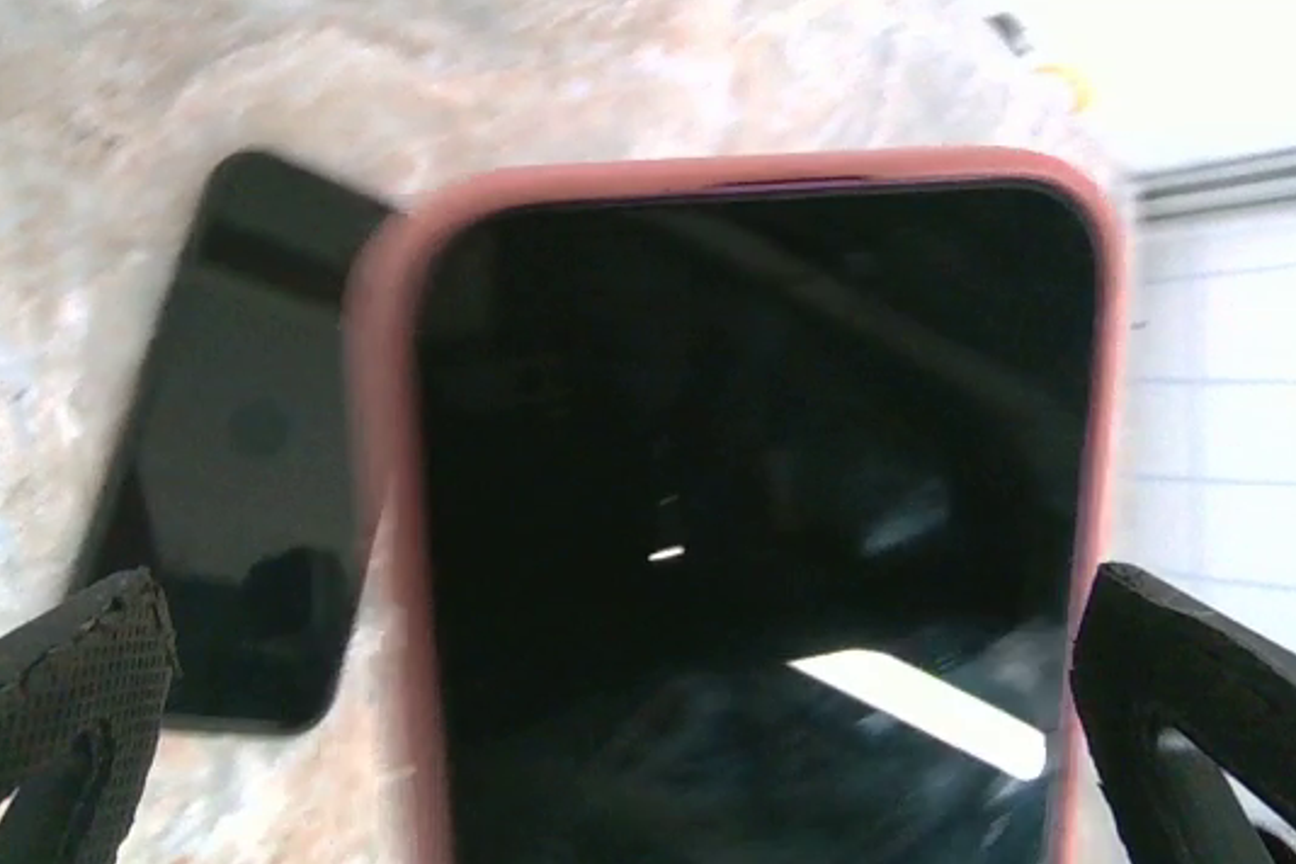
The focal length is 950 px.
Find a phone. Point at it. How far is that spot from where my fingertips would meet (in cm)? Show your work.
Where the fingertips would meet: at (622, 623), depth ≈ 9.6 cm
Phone: at (226, 498), depth ≈ 24.5 cm
Ahead = object depth - fingertip depth = 24.5 - 9.6 = 14.9 cm
Right of the fingertips ≈ -10.0 cm
Down from the fingertips ≈ 2.0 cm
Straight-line distance = √(ahead² + right² + down²) = √(14.9² + (-10.0)² + 2.0²) = 18.1 cm
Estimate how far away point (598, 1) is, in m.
0.365
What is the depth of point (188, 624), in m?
0.237
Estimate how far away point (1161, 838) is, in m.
0.081
